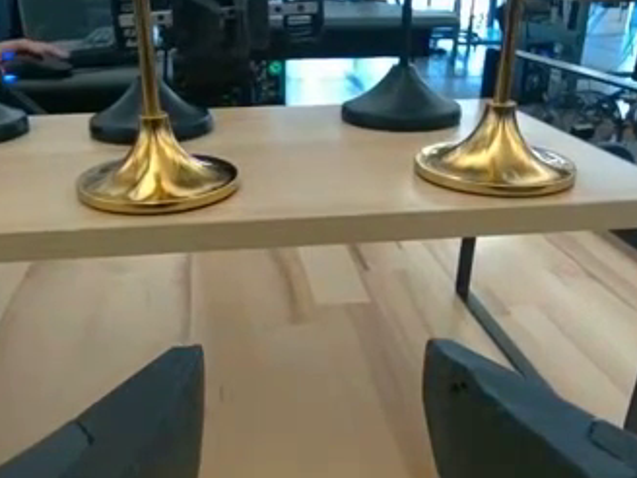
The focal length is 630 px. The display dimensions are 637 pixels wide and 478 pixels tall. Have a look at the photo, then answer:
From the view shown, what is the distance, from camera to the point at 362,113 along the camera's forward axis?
357mm

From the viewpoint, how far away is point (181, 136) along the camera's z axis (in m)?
0.330

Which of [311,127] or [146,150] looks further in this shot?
[311,127]

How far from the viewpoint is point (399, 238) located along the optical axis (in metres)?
0.243

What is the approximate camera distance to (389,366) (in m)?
0.399

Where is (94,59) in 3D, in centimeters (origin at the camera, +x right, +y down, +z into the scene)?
(-39.0, -31.1, 106.5)

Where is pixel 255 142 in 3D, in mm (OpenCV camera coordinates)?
(-34, -50, 328)

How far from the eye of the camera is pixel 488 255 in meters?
0.550

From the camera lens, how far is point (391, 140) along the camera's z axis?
333mm

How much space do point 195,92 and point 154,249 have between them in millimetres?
507

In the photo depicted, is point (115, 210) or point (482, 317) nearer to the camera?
point (115, 210)

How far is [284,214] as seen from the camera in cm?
23.7

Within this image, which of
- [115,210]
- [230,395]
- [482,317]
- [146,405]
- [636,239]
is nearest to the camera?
[146,405]

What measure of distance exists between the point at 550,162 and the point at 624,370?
191 mm

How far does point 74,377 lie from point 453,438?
1.116ft

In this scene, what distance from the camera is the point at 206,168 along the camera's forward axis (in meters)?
0.252

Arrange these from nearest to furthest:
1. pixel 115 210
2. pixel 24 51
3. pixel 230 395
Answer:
pixel 115 210, pixel 230 395, pixel 24 51

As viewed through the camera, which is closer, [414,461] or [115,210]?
[115,210]

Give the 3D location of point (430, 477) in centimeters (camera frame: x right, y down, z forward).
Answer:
(5.5, 11.8, 31.2)

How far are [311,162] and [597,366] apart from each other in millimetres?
237

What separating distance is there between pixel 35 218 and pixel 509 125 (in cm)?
19.5

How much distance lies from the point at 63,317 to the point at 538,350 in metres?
0.332

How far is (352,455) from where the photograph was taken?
32.5 cm
